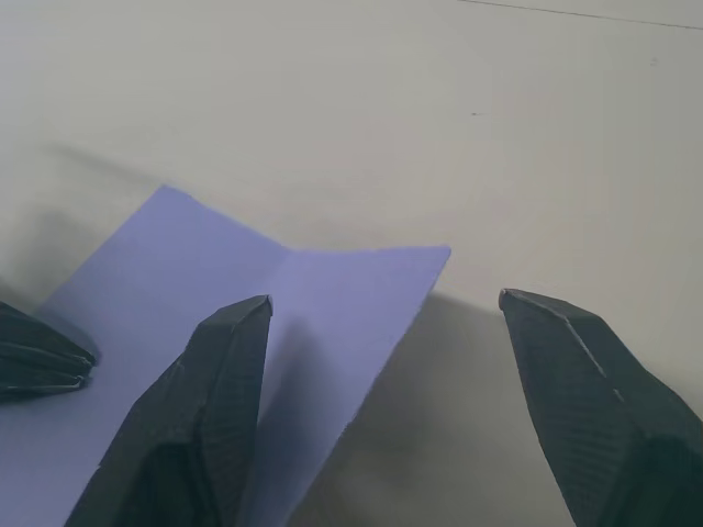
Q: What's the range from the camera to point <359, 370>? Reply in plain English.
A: Looking through the camera, point <359, 370> is about 8.8 cm away.
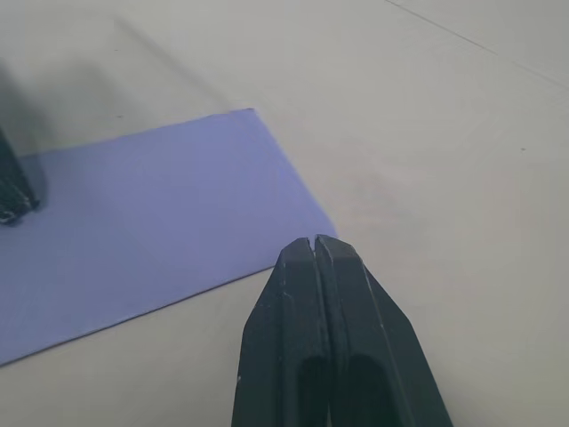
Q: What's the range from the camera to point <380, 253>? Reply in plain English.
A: Looking through the camera, point <380, 253> is about 10.9 cm away.
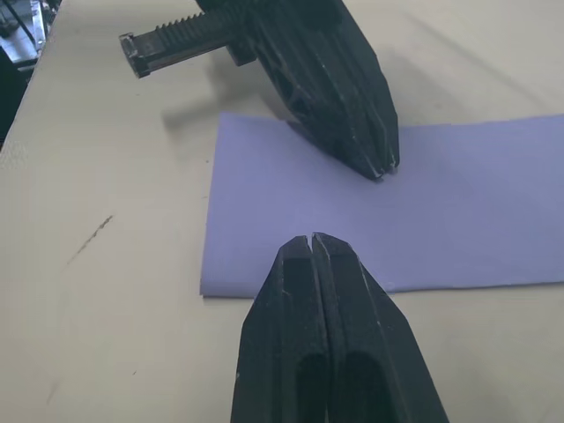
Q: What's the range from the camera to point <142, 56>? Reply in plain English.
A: Looking through the camera, point <142, 56> is about 12.6 cm away.
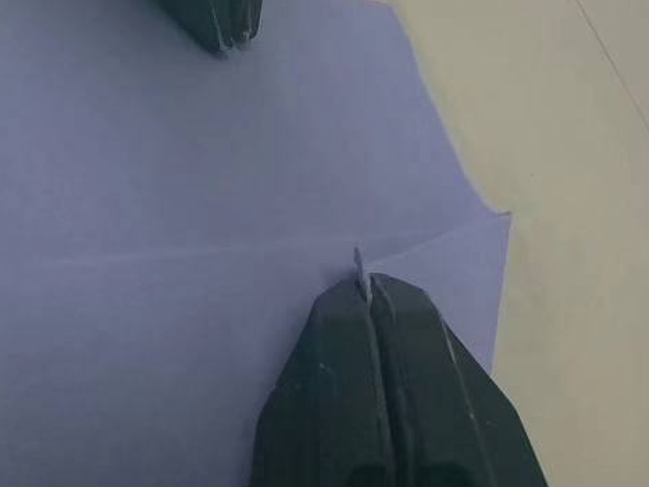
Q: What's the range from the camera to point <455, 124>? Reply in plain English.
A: Looking through the camera, point <455, 124> is about 15.2 cm away.
